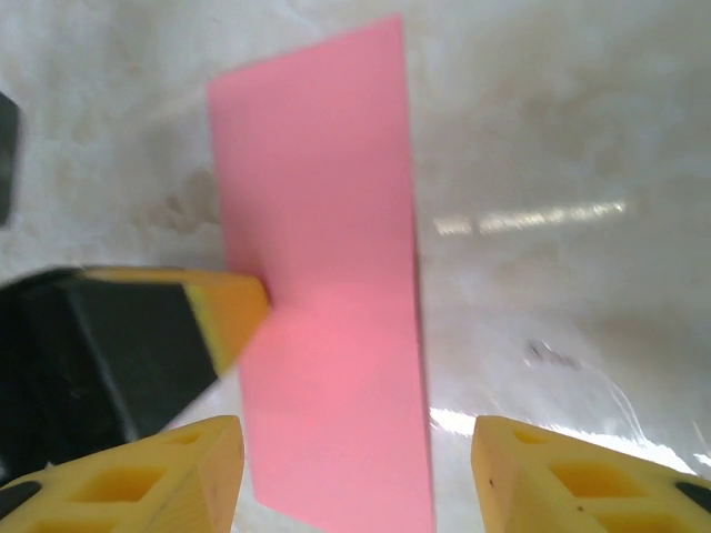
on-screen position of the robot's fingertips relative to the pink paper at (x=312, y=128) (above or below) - Below
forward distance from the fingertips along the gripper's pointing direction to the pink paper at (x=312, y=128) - 9.4 cm
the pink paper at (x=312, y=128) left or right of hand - Left
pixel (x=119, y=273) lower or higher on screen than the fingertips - Higher
